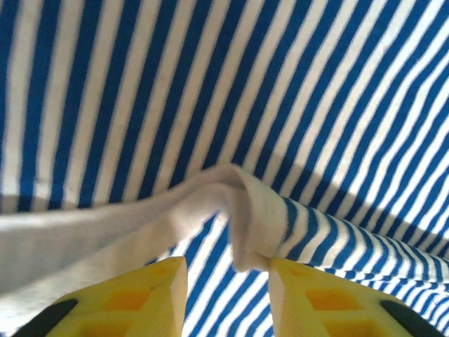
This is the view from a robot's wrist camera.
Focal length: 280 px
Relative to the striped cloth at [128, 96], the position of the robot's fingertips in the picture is lower.
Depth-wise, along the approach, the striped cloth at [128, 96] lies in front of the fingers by 0.023 m.
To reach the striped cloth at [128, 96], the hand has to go left.
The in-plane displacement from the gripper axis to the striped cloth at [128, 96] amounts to 0.033 m to the left and 0.054 m up.
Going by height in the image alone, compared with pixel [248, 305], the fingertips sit higher.
